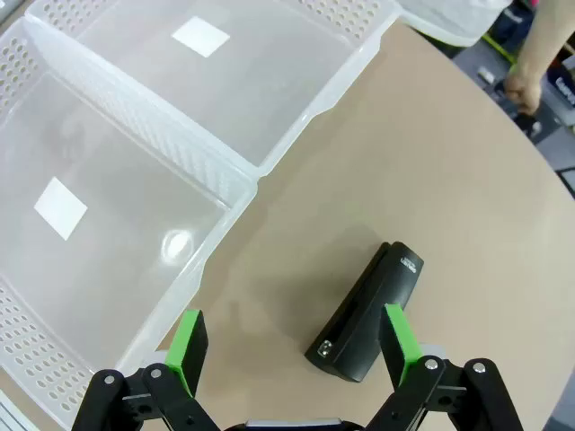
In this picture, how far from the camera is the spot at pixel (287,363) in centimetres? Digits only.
25
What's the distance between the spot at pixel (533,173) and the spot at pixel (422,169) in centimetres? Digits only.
18
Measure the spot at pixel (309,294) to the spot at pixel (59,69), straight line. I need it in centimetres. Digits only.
32
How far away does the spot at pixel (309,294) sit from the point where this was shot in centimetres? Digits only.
26
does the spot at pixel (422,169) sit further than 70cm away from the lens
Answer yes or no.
no
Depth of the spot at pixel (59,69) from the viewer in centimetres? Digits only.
24
